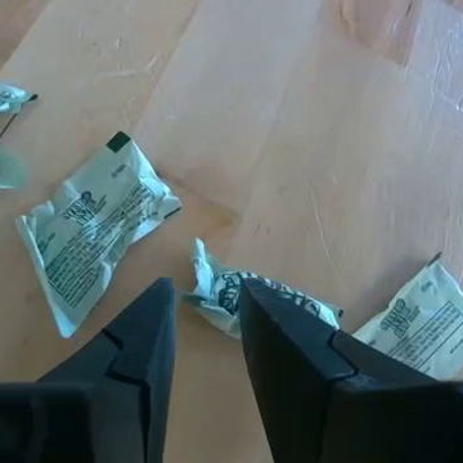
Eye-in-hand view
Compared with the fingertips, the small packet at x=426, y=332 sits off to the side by 7 cm right.
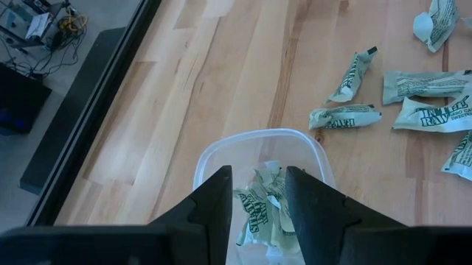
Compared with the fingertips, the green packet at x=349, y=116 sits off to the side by 8 cm right.
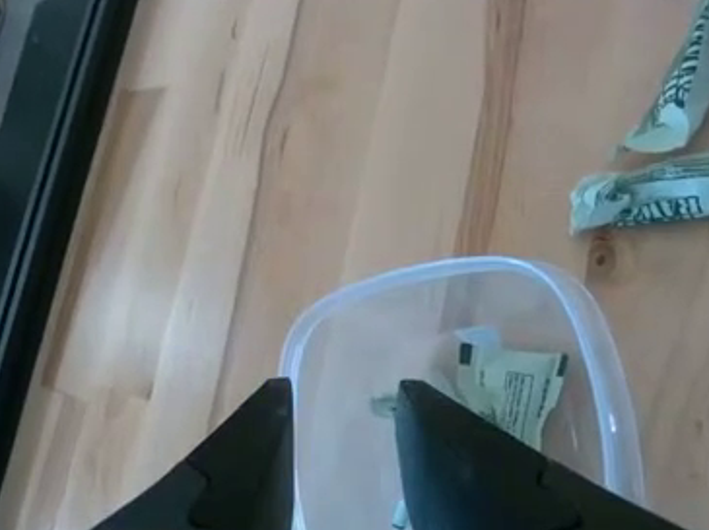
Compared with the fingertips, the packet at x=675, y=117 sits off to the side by 10 cm right.
